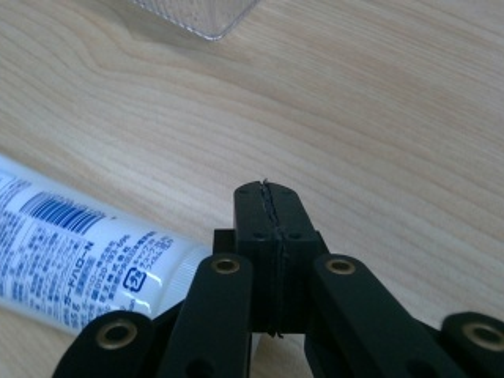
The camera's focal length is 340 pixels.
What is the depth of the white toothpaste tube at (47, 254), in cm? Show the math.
Actual size ≈ 5.0 cm
Edge pixels: (21, 313), (76, 192)
Size in pixels = √((76 − 21)² + (313 − 192)²) = 133 px
Depth = focal length × actual size ÷ size in pixels = 340 × 5.0 ÷ 133 = 12.8 cm
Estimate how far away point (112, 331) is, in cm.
5.7
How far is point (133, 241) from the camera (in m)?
0.124
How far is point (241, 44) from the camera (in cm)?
18.0
